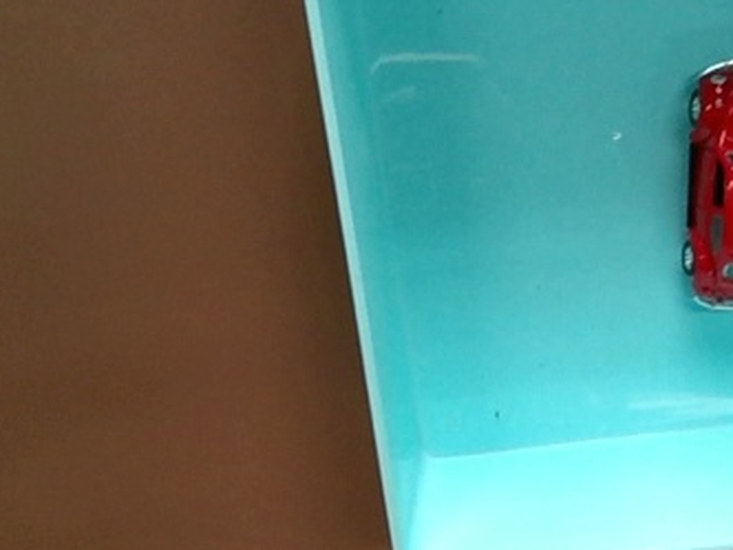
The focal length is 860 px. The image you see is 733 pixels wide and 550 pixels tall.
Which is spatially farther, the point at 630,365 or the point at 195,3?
the point at 630,365

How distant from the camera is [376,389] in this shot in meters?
0.335

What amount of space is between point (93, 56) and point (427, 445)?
25.1cm

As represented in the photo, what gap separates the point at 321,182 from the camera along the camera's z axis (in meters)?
0.419

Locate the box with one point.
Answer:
[374,241]

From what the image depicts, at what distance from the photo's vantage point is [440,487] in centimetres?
41.7

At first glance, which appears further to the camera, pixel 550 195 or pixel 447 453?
pixel 447 453

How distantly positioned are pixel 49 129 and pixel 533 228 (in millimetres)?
239

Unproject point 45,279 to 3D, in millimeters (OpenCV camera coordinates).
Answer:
(-163, 3, 437)

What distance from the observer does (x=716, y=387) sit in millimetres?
429

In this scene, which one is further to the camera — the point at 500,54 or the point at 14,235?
the point at 14,235

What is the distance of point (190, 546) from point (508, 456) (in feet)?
0.604

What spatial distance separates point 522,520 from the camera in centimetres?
37.8

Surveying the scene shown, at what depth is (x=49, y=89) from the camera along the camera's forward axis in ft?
1.358

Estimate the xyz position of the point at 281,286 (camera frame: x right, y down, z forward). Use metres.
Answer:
(-0.043, 0.006, 0.431)

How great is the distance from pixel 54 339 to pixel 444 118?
22.9cm

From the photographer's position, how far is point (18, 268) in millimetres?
436

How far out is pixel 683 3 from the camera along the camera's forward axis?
1.281ft
